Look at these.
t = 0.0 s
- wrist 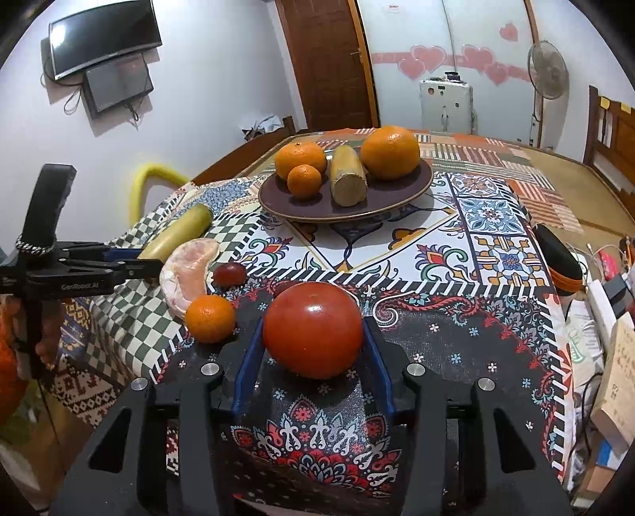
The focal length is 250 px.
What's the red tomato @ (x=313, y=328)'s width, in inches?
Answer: 1.8 in.
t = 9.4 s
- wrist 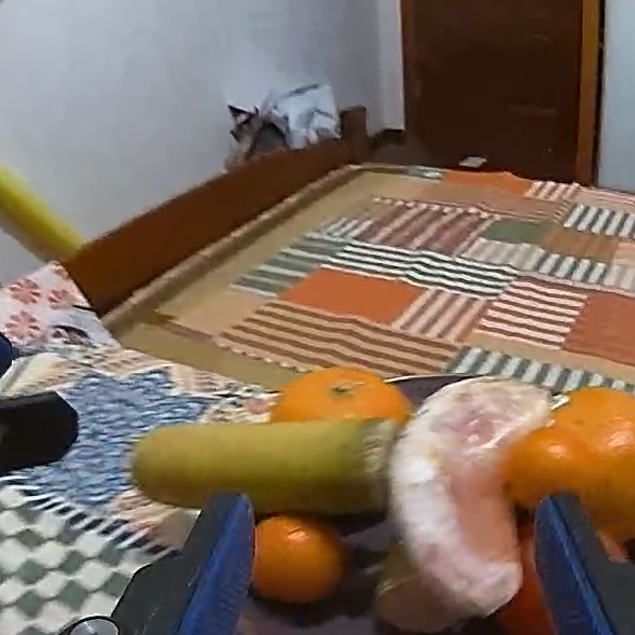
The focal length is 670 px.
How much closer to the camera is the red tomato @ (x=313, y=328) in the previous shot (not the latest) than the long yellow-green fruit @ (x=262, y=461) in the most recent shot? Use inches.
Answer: 5.4 in.
